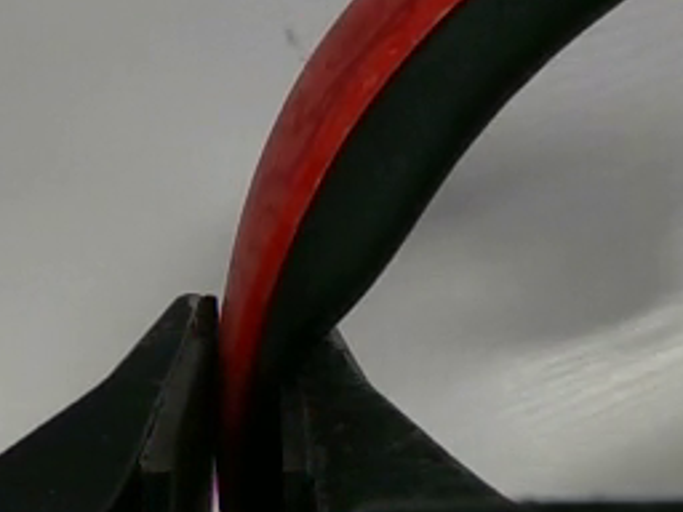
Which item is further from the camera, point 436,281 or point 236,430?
point 436,281

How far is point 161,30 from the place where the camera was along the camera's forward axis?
275mm

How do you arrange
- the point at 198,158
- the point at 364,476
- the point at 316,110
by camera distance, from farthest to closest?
the point at 198,158 → the point at 316,110 → the point at 364,476

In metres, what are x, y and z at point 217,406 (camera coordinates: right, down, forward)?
(-0.014, 0.017, 0.119)

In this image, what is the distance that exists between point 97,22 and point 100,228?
56mm

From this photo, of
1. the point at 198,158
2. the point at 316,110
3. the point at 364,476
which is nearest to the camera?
the point at 364,476

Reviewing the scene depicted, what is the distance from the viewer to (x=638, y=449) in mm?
305

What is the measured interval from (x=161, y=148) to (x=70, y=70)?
32mm

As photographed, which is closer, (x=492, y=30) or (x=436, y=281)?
(x=492, y=30)

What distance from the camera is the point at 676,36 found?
11.06 inches

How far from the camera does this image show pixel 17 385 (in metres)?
0.29

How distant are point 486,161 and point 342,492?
21.2 cm

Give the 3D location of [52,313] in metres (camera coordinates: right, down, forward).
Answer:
(-0.081, 0.016, 0.289)

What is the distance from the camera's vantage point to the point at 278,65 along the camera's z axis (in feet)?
0.91

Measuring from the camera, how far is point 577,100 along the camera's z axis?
0.930 feet

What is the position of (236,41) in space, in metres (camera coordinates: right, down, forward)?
(-0.028, -0.058, 0.276)

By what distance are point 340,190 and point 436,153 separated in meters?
0.01

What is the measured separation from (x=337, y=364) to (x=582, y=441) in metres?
0.20

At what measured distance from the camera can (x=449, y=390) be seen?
29.9 cm

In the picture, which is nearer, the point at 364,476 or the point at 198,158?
the point at 364,476

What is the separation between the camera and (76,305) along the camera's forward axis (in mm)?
289

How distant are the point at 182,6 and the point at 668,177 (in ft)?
0.46

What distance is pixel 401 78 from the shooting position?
0.11 m
